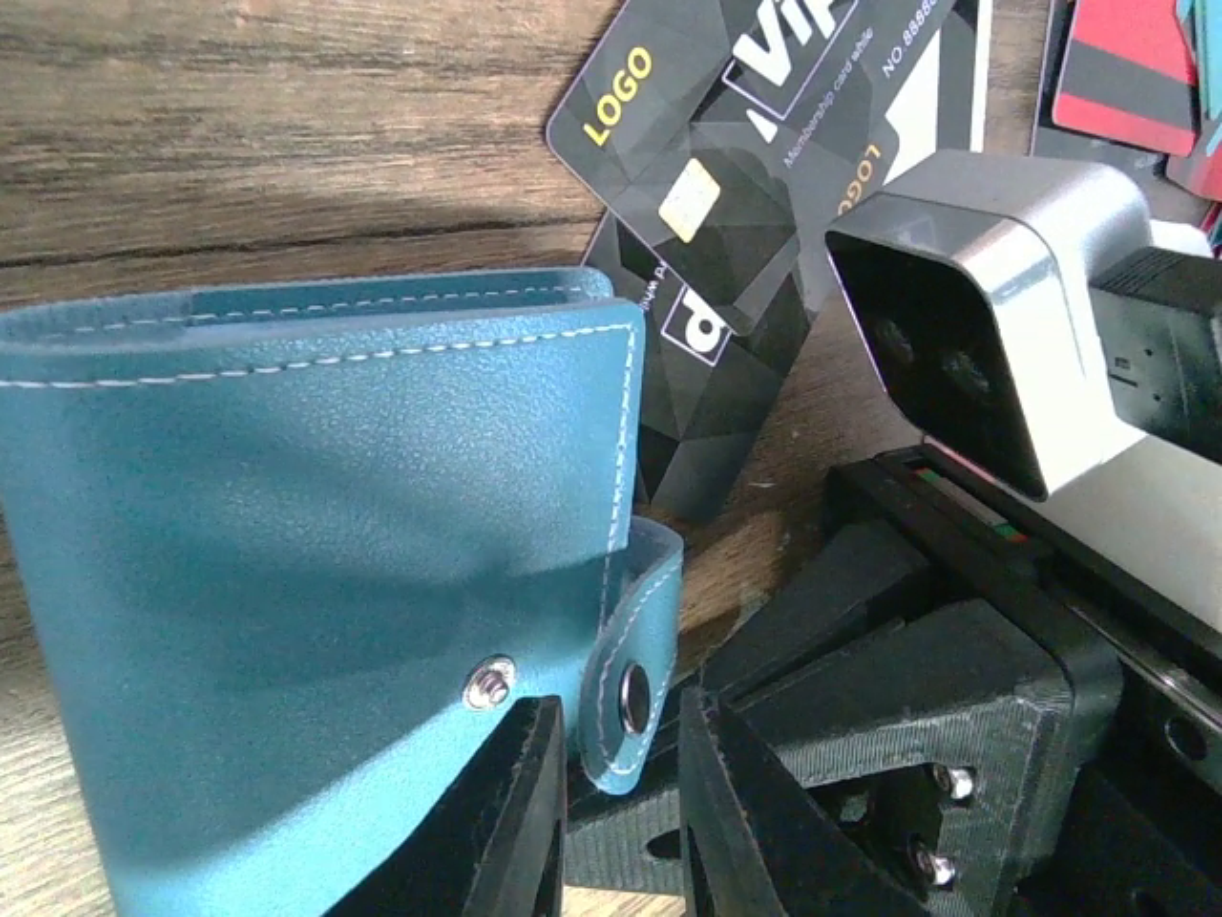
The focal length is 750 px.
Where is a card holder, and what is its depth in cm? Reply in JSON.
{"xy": [298, 501], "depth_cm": 7.7}
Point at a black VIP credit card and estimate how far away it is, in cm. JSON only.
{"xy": [728, 125], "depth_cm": 12.1}
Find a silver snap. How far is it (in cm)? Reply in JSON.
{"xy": [489, 686], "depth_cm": 10.4}
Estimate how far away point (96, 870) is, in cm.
10.1
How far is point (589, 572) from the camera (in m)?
0.11
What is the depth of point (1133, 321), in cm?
8.4
